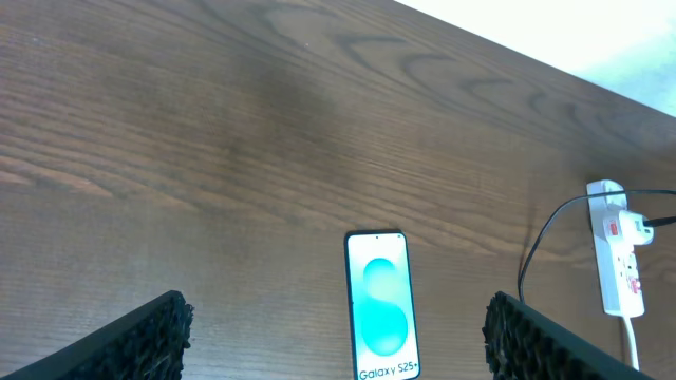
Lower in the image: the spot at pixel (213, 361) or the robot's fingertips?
the spot at pixel (213, 361)

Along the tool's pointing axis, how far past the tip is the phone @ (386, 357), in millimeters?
175 millimeters

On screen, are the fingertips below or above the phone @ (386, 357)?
above

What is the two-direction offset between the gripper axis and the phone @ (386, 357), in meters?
0.048 meters to the right; 0.243 meters down

